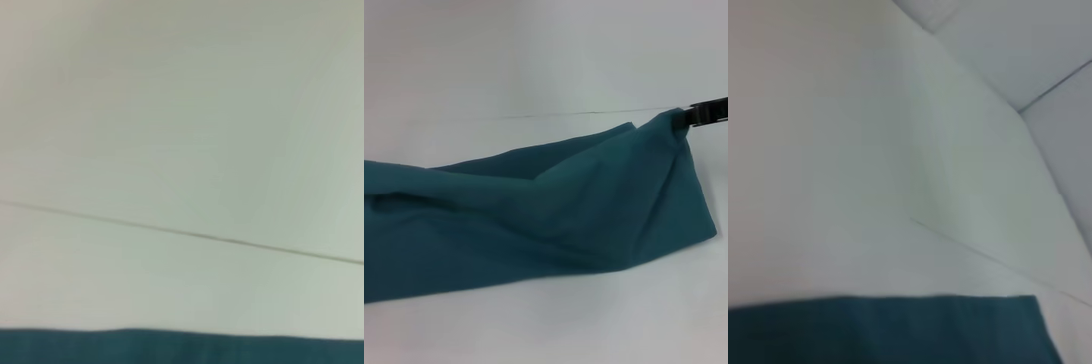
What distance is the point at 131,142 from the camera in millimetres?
593

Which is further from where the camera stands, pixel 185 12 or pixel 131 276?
pixel 185 12

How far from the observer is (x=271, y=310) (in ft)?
1.32

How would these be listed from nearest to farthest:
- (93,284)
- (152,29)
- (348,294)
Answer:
1. (348,294)
2. (93,284)
3. (152,29)

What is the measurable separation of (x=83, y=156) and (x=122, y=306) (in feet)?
0.64

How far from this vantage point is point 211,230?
475 mm

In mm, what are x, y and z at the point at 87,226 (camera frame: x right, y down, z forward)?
(-75, 36, 526)

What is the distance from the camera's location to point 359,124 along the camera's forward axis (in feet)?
1.66

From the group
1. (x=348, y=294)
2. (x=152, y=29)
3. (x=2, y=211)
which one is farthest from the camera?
(x=152, y=29)

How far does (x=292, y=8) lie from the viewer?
66.9cm

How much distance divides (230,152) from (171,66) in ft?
0.56

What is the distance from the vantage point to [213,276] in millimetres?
441

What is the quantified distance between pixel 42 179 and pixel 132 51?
7.83 inches

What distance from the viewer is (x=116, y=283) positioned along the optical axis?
1.536ft

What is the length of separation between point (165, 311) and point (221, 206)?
9.8 centimetres

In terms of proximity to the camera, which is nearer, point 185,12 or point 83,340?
point 83,340

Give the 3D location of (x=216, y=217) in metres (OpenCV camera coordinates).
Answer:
(0.026, 0.026, 0.483)

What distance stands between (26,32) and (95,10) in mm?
94

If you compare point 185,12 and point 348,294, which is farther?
point 185,12

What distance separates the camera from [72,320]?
455 mm

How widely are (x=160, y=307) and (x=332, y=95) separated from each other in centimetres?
23.8

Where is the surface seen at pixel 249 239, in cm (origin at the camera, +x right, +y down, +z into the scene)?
(4.8, 4.1, 45.5)

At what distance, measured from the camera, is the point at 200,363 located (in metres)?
0.39
